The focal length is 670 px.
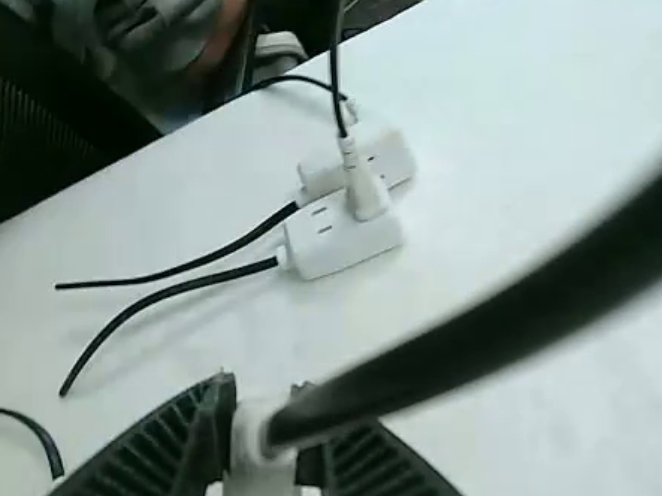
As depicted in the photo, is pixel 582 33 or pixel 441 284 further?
pixel 582 33

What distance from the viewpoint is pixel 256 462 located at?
4.69 inches

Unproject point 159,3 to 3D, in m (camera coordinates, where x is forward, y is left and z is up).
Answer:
(0.496, 0.125, 0.176)

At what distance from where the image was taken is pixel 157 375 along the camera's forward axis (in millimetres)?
305

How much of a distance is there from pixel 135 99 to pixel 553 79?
0.295m

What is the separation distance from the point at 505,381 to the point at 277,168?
0.555 feet

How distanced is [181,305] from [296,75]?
14.7 cm

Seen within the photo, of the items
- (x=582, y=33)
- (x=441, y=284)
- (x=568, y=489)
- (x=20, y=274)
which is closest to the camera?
(x=568, y=489)

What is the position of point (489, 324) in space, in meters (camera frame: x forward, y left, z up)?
(0.063, -0.015, -0.007)

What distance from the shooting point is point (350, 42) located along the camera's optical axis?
1.285 feet

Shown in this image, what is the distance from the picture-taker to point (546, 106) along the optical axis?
310 mm

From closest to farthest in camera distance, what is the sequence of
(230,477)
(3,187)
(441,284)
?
1. (230,477)
2. (441,284)
3. (3,187)

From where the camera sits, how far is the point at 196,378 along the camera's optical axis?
0.295 m

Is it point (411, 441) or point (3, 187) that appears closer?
point (411, 441)

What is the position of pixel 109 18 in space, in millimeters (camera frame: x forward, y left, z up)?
(487, 158, 163)

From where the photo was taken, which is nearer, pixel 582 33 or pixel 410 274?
pixel 410 274

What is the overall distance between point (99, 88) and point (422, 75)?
220mm

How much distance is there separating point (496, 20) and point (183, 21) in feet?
0.867

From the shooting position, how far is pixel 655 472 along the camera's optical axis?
0.684 ft

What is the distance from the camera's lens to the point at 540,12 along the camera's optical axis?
34.5cm

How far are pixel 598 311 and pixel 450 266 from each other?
0.743 feet

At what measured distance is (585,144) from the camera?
0.290 m

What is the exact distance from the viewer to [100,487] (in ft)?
0.300
